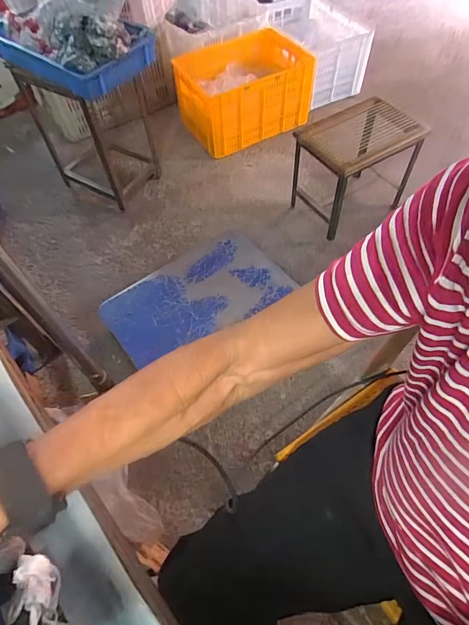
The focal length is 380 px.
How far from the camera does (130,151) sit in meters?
1.555

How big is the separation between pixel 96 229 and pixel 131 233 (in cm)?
12.6

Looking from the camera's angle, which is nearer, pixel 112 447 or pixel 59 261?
pixel 112 447

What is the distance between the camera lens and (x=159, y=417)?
256 millimetres

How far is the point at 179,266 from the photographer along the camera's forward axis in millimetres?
1180

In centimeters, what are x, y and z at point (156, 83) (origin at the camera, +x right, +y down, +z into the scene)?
(-32.6, -95.7, 160.2)

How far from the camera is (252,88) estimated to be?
136.1 cm

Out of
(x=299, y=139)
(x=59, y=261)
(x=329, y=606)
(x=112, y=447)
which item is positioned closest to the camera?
(x=112, y=447)

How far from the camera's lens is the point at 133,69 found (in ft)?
3.509

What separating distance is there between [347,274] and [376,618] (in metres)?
0.456

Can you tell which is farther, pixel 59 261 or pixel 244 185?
pixel 244 185

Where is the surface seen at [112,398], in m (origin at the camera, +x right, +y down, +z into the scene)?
(-0.082, 0.058, 0.257)

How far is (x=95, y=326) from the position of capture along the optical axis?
1191 mm

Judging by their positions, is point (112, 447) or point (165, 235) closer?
point (112, 447)

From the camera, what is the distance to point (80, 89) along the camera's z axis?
3.393ft

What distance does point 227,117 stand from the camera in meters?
1.472

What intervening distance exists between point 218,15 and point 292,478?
2.325 metres

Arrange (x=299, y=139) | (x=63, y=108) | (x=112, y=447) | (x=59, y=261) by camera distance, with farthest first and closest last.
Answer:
(x=63, y=108) → (x=59, y=261) → (x=299, y=139) → (x=112, y=447)

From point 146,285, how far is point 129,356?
233 mm

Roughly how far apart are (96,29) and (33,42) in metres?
0.247

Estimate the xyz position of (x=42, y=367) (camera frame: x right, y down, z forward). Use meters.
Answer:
(-0.557, 0.159, 1.118)

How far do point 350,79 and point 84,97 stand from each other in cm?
114.8

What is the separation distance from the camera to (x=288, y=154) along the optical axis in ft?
5.085
